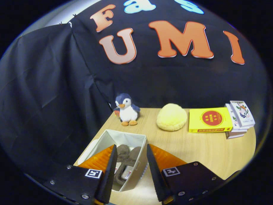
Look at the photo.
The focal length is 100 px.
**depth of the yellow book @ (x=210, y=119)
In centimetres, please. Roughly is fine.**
42

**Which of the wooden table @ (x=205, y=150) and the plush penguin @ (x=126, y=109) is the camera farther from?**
plush penguin

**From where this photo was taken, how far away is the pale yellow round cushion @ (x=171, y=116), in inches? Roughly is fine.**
18

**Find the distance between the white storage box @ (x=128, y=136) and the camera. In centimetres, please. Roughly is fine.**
37

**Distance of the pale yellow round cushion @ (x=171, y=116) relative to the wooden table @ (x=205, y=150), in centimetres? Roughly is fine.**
28

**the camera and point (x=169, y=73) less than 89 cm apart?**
Yes.

